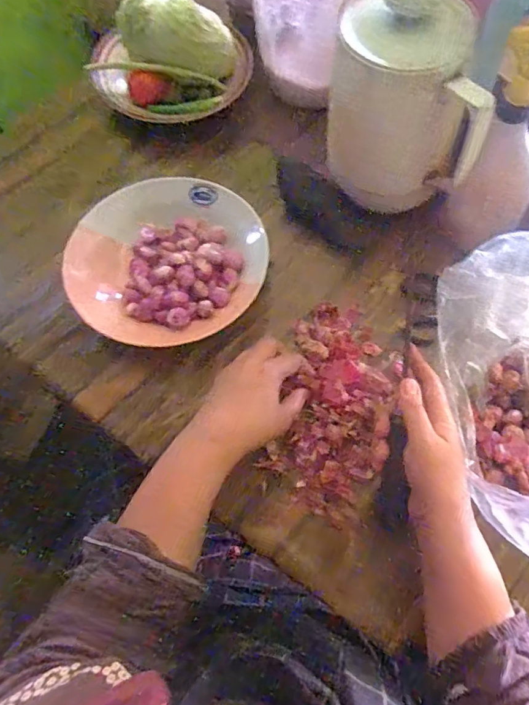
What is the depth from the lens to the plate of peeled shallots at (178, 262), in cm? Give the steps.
Edges: (61, 262), (269, 262)
Physical size parallel to the image plane ≈ 22.2 cm
Size in the image = 269 - 61 = 208 px
Focal length ≈ 470 px
Depth = focal length * physical size / size in the image = 470 * 22.2 / 208 = 50.2 cm
